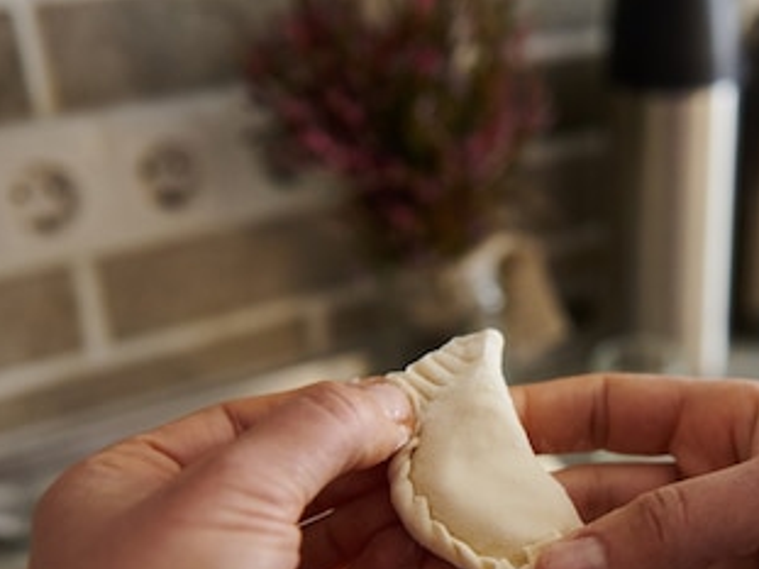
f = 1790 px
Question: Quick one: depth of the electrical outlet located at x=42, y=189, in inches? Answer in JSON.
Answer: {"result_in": 36.0}

